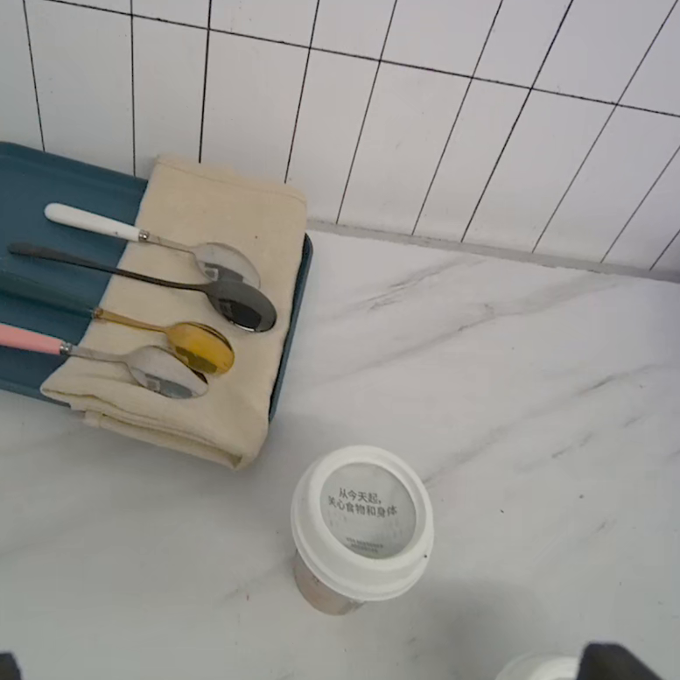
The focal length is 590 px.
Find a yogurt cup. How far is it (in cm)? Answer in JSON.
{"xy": [360, 499], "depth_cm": 29.9}
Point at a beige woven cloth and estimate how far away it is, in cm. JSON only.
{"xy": [202, 204], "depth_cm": 48.6}
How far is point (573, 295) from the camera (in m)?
0.54
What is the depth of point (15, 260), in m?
0.44
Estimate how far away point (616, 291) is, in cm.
55.6
